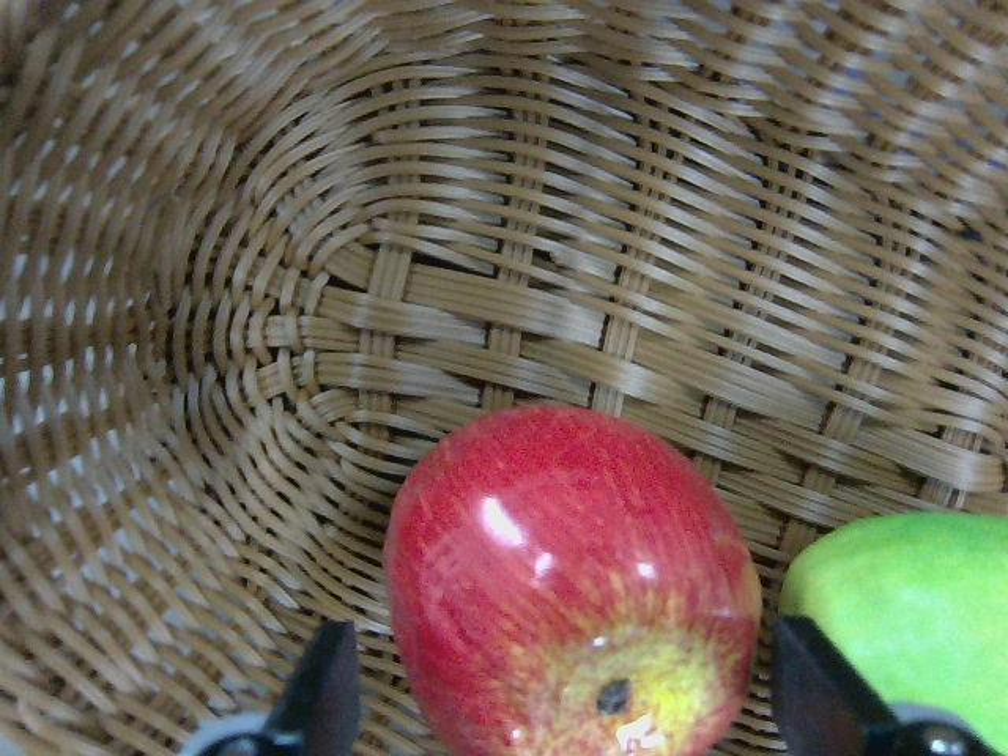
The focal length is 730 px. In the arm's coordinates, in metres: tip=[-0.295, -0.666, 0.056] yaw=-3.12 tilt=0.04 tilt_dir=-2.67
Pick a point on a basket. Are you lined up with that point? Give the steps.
Basket: at (309, 235)
Going straight down, the gripper lands at: (563, 646)
Offset right in the image: about -0.060 m
Offset up in the image: about 0.094 m
Image right, in the arm's axes = (cos(yaw), sin(yaw)) = (cos(-3.12), sin(-3.12)) = (-1.000, -0.022)
Image up, in the arm's axes = (-sin(yaw), cos(yaw)) = (0.022, -1.000)
Move = offset right * image right + offset up * image up = -0.060 * (-1.000, -0.022) + 0.094 * (0.022, -1.000) = (0.062, -0.093) m
Target = tip + move = (-0.295, -0.666) + (0.062, -0.093) = (-0.233, -0.759) m
Length of the move = sqrt(0.062^2 + (-0.093)^2) = 0.112 m
Lined up (within 0.02 m)? 0.112 >= 0.02, so no
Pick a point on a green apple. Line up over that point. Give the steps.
Green apple: at (904, 591)
Going straight down, the gripper lands at: (563, 646)
Offset right in the image: about 0.071 m
Offset up in the image: about 0.013 m
Image right, in the arm's axes = (cos(yaw), sin(yaw)) = (cos(-3.12), sin(-3.12)) = (-1.000, -0.022)
Image up, in the arm's axes = (-sin(yaw), cos(yaw)) = (0.022, -1.000)
Move = offset right * image right + offset up * image up = 0.071 * (-1.000, -0.022) + 0.013 * (0.022, -1.000) = (-0.071, -0.015) m
Target = tip + move = (-0.295, -0.666) + (-0.071, -0.015) = (-0.366, -0.681) m
Length of the move = sqrt((-0.071)^2 + (-0.015)^2) = 0.073 m
Lined up already (within 0.02 m)? 0.073 >= 0.02, so no
